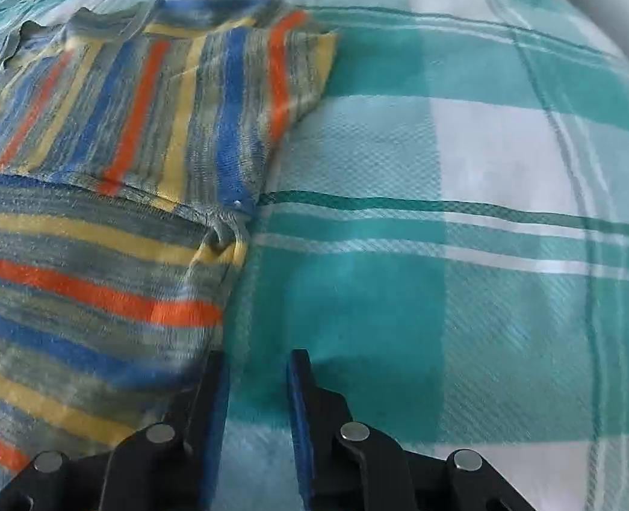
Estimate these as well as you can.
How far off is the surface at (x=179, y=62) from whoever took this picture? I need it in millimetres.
193 mm.
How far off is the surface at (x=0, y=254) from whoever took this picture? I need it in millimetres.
130 mm.
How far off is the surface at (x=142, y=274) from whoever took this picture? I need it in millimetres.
131 mm.
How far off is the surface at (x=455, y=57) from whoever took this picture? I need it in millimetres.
200 mm.
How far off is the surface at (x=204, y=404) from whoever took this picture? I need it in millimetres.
85 mm.
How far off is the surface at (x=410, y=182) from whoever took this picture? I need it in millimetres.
158 mm.
